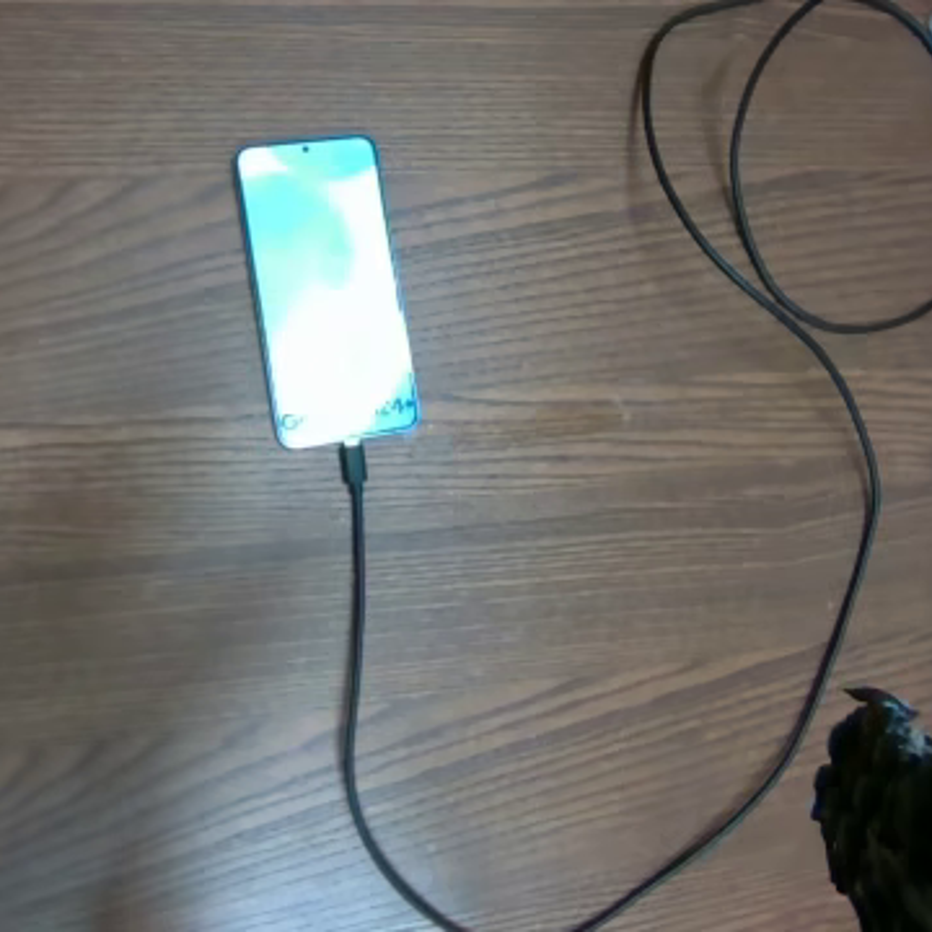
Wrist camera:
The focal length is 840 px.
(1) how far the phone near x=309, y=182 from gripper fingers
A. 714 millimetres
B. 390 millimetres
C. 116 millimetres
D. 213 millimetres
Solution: B.
